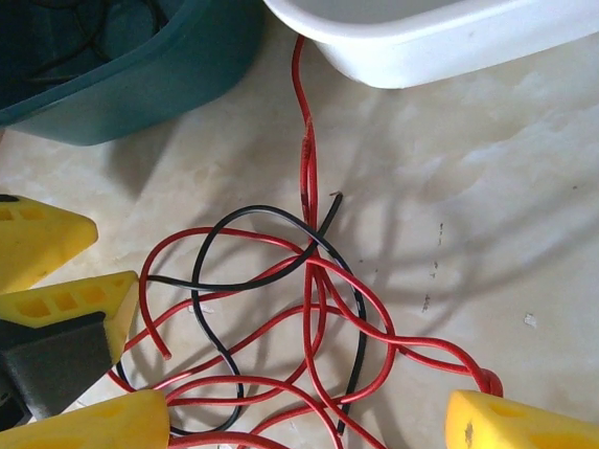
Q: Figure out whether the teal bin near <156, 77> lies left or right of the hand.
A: Left.
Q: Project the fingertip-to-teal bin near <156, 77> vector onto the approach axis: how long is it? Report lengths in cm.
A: 11.0 centimeters.
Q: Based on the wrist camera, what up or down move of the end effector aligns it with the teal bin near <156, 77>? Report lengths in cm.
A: Up by 6.5 centimeters.
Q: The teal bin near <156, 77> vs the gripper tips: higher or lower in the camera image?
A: Higher.
